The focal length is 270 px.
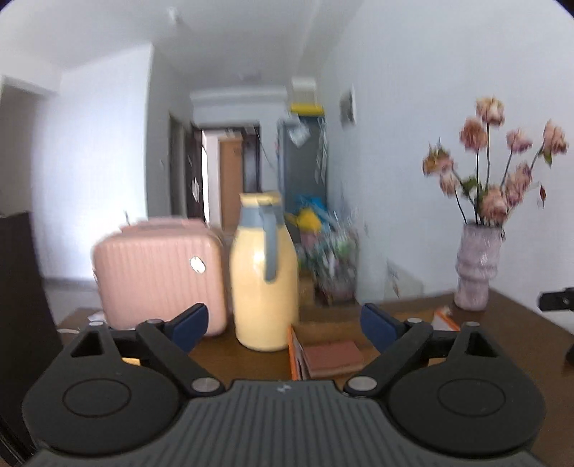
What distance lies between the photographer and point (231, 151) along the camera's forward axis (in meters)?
4.70

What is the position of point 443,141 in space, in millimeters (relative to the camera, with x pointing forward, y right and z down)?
(972, 695, -437)

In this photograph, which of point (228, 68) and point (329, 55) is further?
point (228, 68)

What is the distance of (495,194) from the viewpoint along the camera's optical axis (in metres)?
0.43

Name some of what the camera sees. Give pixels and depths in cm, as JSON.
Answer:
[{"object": "box", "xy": [294, 356], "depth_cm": 39.6}, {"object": "block", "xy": [332, 356], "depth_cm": 44.4}]

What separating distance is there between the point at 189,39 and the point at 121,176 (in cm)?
162.1

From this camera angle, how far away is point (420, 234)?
4.114 feet

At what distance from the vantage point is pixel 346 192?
242.4 centimetres

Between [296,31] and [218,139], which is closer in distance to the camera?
[296,31]

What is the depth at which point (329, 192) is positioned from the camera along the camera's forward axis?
2.98 meters

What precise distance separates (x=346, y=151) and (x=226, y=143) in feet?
9.83

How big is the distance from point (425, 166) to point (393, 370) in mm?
496

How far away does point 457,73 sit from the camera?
30.30 inches

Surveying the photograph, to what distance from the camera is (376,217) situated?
1.80 metres

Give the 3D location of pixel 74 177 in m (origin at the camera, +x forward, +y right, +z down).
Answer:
(2.229, -2.342, -0.700)

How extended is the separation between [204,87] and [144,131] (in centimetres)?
192.0

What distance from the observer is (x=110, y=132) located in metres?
2.20
